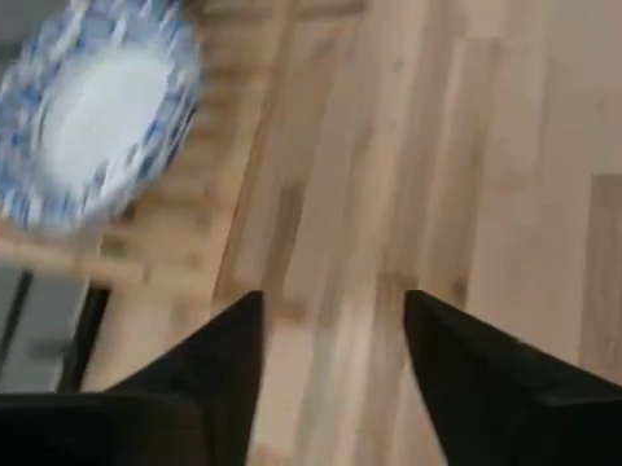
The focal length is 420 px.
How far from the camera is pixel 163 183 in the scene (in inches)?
12.19

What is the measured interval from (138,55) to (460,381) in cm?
32.7

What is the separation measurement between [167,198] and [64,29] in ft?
0.520

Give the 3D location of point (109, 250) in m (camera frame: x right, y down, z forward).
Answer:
(-0.149, 0.013, 0.304)

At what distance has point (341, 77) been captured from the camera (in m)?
0.494

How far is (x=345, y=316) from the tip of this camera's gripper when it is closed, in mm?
303

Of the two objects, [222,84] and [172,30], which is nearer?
[172,30]

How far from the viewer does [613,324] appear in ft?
1.098

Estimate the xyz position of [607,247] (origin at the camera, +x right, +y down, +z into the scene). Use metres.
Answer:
(0.245, 0.012, 0.352)

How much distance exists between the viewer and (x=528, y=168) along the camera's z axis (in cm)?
39.3

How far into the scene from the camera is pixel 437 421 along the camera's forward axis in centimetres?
8.9

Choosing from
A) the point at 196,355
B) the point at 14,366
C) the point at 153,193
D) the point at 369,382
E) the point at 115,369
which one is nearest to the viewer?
the point at 196,355

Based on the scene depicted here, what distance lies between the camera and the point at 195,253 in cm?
28.3

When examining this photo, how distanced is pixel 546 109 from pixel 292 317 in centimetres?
31.6

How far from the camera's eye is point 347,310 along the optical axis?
1.335 ft

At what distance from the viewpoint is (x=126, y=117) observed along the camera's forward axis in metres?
0.314

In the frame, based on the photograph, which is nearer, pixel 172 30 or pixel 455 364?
pixel 455 364

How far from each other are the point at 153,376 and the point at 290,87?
0.493 meters

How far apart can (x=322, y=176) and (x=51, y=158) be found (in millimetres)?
258

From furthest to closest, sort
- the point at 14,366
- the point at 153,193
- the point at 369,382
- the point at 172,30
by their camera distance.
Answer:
the point at 14,366 > the point at 369,382 > the point at 153,193 > the point at 172,30

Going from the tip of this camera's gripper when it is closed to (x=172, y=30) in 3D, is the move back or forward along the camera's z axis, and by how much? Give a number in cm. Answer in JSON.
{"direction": "forward", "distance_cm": 16.4}

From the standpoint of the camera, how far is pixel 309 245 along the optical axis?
441 mm

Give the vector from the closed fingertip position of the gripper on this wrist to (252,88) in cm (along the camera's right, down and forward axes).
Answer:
(-5.0, -12.7, 19.9)

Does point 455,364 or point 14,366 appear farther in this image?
point 14,366

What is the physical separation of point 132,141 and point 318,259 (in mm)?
211

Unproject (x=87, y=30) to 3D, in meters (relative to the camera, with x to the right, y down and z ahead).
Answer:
(-0.173, -0.157, 0.318)

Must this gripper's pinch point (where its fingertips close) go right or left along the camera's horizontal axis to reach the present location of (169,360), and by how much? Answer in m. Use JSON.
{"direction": "left", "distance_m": 0.029}
